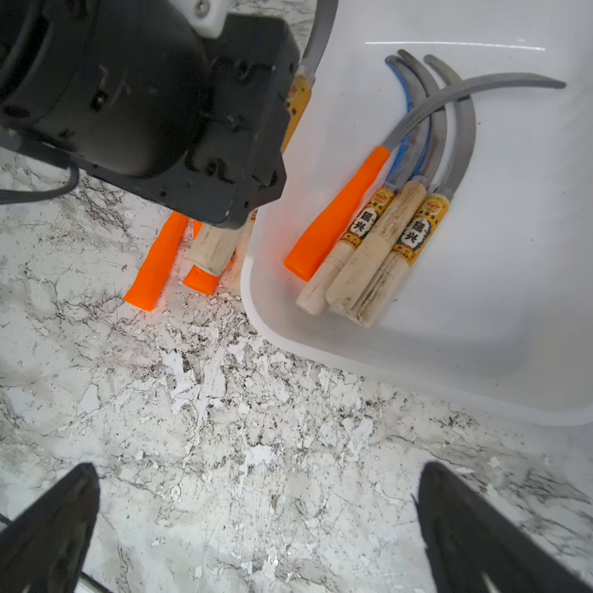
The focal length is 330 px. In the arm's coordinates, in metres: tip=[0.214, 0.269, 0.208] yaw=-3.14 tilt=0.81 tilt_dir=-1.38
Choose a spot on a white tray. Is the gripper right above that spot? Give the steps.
White tray: at (509, 330)
Spot straight below the gripper: (297, 437)
Error right in the image ≈ 0.174 m
Error up in the image ≈ 0.080 m
Image right, in the arm's axes = (cos(yaw), sin(yaw)) = (cos(-3.14), sin(-3.14)) = (-1.000, -0.002)
Image up, in the arm's axes = (-sin(yaw), cos(yaw)) = (0.002, -1.000)
Move = error right · image right + error up · image up = 0.174 · (-1.000, -0.002) + 0.080 · (0.002, -1.000) = (-0.174, -0.080) m
Goal = tip + move = (0.214, 0.269) + (-0.174, -0.080) = (0.040, 0.189) m
Length of the move = √((-0.174)² + (-0.080)²) = 0.192 m
Lined up (within 0.02 m)? 0.192 ≥ 0.02, so no
